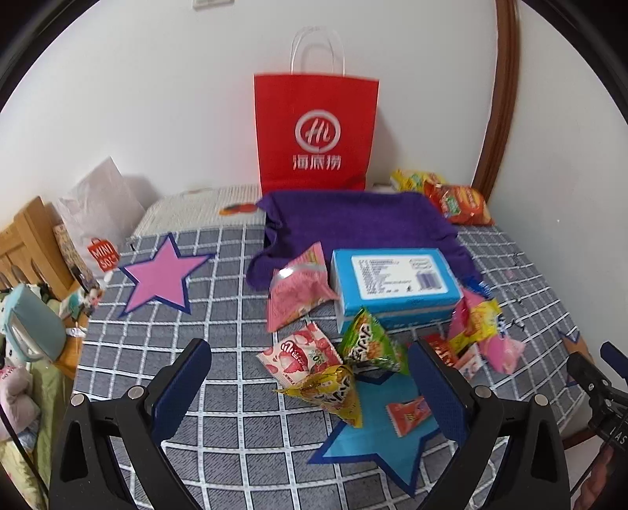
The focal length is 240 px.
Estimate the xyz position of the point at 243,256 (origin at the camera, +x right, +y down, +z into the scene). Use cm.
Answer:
(-10.3, -2.5, 36.6)

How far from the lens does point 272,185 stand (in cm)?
46.6

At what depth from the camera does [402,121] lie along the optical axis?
0.492 m

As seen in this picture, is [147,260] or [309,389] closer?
[309,389]

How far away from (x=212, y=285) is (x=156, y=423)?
0.284 m

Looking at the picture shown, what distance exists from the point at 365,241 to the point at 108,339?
0.430 metres

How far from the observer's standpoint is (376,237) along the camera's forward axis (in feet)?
1.338

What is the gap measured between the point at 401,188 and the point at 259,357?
1.633 ft

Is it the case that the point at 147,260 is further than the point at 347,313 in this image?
Yes

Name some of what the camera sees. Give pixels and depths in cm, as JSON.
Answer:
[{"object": "blue paper star", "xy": [377, 447], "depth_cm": 18.0}, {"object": "purple towel", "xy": [353, 220], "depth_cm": 44.3}, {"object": "yellow triangular foil packet", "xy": [334, 392], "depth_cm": 17.5}, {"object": "small orange sachet", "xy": [408, 418], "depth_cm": 19.4}]

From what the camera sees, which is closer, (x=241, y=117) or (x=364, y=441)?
(x=364, y=441)

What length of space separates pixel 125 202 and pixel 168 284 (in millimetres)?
302

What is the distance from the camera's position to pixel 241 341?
263 millimetres

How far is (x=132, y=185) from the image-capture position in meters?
0.477

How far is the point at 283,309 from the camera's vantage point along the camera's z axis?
274mm

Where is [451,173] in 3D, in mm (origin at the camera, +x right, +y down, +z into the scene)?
(447, -312, 617)

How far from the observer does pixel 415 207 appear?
0.461 meters

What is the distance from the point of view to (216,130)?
45.0cm
